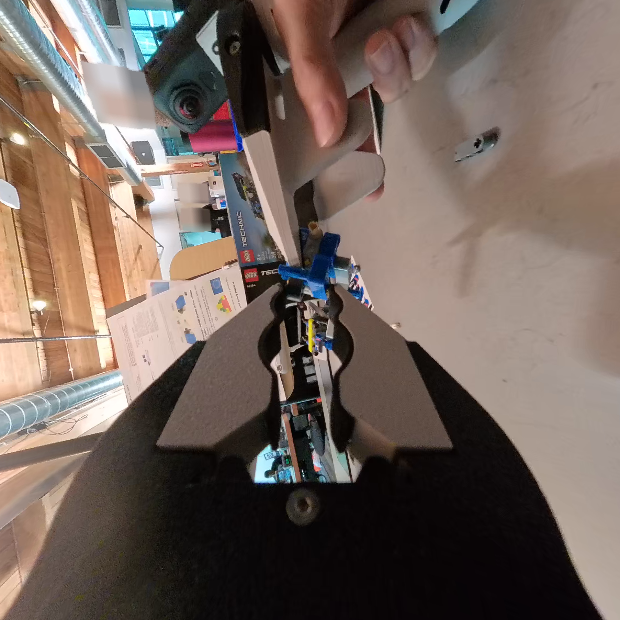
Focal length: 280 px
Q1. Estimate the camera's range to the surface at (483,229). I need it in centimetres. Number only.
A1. 16.1

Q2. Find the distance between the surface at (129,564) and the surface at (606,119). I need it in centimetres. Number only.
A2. 18.3

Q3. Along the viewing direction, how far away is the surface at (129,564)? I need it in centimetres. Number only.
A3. 4.2

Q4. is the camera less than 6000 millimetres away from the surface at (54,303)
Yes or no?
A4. Yes

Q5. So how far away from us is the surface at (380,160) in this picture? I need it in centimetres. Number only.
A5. 16.6

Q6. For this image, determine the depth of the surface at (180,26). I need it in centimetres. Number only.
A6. 17.1

